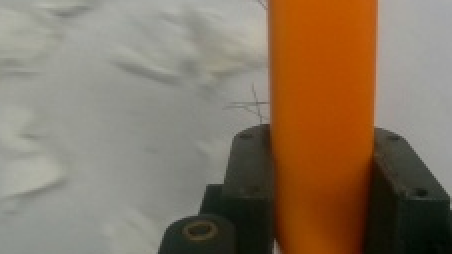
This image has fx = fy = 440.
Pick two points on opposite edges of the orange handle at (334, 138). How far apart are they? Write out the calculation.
Physical span ≈ 2.0 cm
Opposite edges: (273, 138), (373, 138)
Apparent span = 373 − 273 = 100 px
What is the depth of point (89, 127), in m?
0.236
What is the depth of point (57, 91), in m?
0.244
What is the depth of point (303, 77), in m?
0.084
